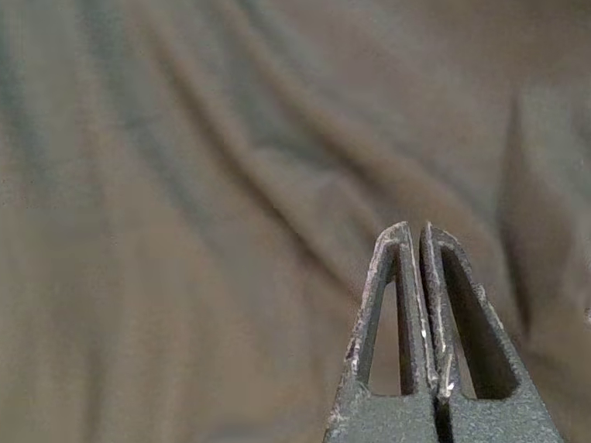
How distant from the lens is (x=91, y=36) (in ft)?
0.750

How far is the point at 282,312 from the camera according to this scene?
198 mm

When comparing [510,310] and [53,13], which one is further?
[53,13]

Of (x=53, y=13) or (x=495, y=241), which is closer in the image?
(x=495, y=241)

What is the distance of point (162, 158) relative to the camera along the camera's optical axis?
214 millimetres

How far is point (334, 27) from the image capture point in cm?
19.3

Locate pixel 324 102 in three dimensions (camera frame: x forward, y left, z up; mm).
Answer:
(194, -11, 45)

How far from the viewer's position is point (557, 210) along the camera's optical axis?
0.532ft

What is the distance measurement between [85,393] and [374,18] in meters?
0.183

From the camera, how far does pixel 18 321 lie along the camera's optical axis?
22.1 centimetres

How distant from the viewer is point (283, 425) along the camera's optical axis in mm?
197

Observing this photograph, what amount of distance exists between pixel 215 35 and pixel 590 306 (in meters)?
0.176

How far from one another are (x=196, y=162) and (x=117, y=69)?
0.053 meters

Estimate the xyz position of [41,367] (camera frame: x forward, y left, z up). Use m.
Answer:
(0.214, 0.100, -0.058)

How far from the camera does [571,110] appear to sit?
0.541 feet

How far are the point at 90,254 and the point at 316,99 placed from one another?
114 millimetres

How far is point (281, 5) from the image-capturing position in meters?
0.202

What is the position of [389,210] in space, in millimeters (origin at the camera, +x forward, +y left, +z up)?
(186, -35, 4)

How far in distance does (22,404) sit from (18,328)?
31 millimetres

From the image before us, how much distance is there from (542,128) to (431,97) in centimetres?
4.2
